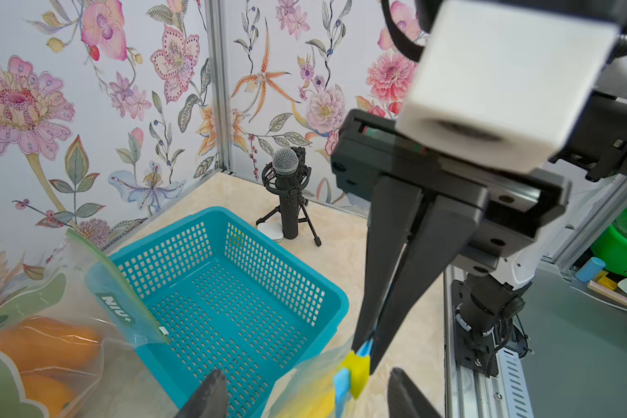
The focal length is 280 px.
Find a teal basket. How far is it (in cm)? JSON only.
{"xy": [232, 295], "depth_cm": 54.6}
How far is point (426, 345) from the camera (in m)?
0.52
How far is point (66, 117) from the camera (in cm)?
48.8
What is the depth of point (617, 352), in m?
0.56
